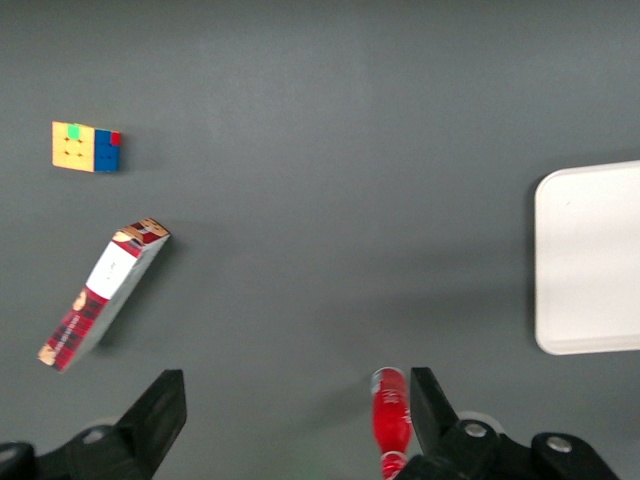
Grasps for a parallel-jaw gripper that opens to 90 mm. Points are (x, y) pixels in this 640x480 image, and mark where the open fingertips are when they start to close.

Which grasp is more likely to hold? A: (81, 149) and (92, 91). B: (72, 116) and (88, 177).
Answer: B

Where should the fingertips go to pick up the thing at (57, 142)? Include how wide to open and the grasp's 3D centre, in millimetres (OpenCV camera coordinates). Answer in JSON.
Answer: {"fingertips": [[72, 173], [104, 120]], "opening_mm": 90, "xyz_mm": [-323, -135, 530]}

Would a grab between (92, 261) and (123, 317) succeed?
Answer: Yes

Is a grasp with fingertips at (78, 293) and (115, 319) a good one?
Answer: Yes

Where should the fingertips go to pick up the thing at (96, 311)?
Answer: [[78, 281], [125, 316]]

